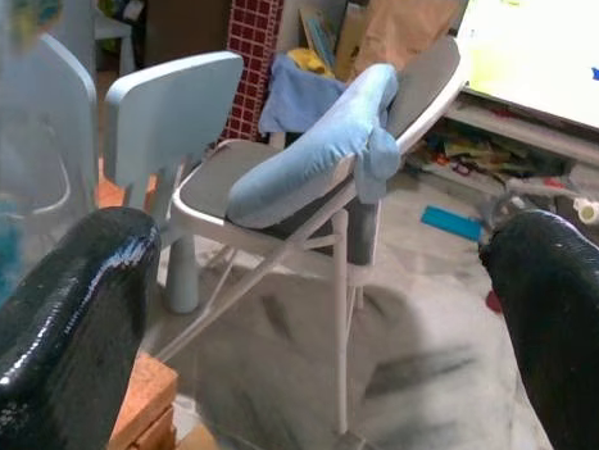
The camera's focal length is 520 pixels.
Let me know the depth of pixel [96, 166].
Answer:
64.3 cm
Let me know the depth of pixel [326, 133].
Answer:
76.4 cm
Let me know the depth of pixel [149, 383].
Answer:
83.6 cm
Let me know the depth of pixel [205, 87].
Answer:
93.2 cm
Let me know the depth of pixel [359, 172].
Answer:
75.4 cm
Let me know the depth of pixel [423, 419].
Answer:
112.4 cm
